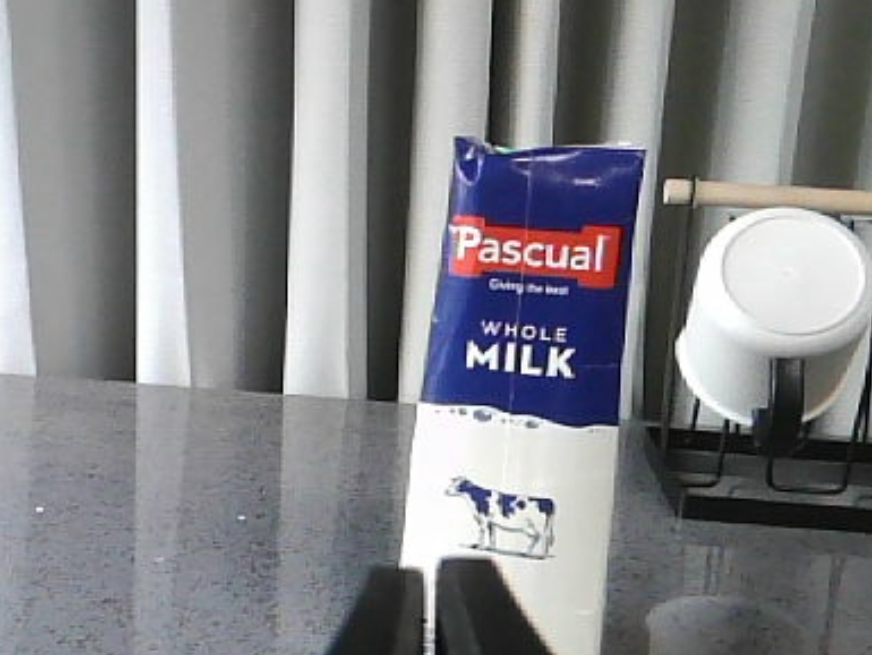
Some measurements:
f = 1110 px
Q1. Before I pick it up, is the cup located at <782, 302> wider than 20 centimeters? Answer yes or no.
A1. no

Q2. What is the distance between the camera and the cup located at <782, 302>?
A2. The cup located at <782, 302> sits about 55.2 centimeters away.

